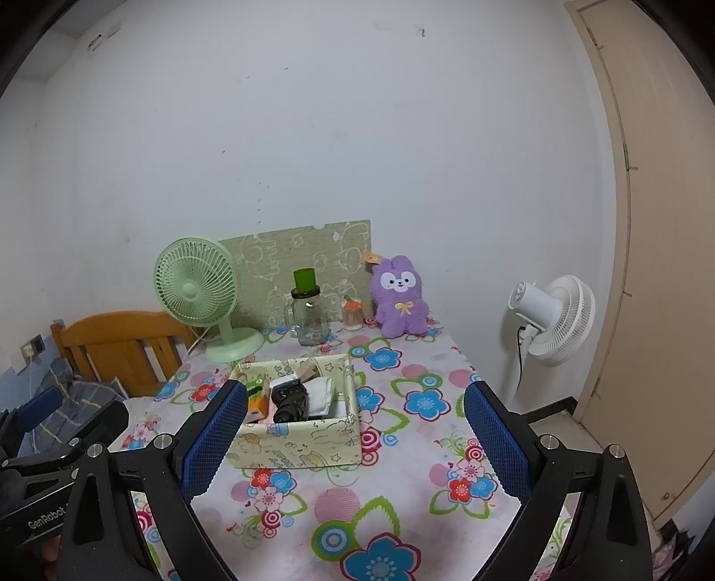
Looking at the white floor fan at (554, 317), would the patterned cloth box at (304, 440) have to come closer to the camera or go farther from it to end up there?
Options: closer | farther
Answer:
farther
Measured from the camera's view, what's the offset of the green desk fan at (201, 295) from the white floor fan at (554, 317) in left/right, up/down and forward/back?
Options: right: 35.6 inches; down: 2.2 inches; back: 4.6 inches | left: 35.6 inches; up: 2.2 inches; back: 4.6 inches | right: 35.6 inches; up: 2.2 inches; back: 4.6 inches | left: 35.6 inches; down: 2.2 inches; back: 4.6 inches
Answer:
left: 35.6 inches; up: 2.2 inches; back: 4.6 inches
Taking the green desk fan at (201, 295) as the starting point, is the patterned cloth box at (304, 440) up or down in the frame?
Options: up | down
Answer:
down
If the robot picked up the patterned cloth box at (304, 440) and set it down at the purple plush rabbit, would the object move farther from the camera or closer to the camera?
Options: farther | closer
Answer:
farther
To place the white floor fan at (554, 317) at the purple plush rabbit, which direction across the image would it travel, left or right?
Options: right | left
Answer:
left
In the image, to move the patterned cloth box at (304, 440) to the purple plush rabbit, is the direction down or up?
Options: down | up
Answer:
up
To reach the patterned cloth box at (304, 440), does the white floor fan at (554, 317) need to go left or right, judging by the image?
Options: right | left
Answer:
left
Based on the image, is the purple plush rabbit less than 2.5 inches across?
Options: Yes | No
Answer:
No
